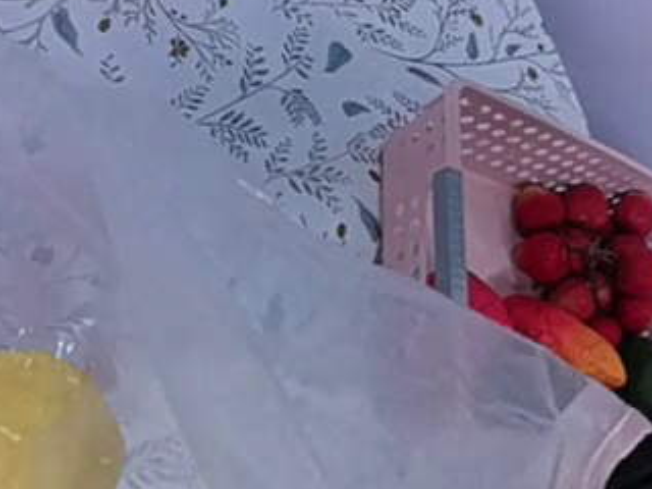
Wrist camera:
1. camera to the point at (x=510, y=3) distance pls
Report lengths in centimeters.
60.7 cm
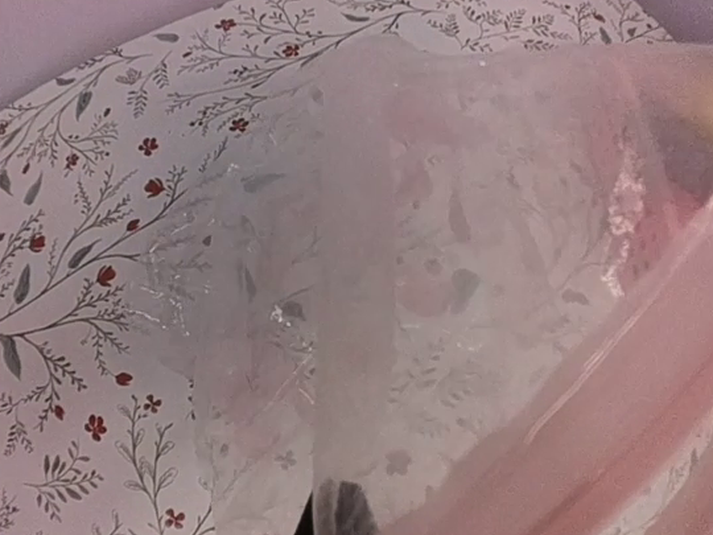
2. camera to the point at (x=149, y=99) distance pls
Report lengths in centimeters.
33.3 cm
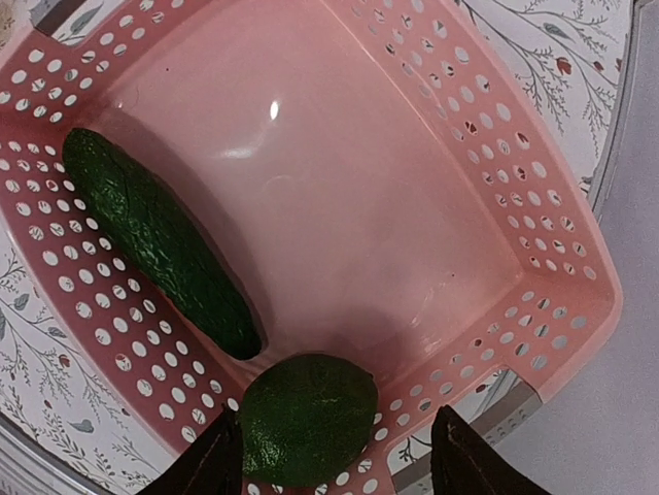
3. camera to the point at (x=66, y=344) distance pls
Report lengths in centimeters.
20.1 cm
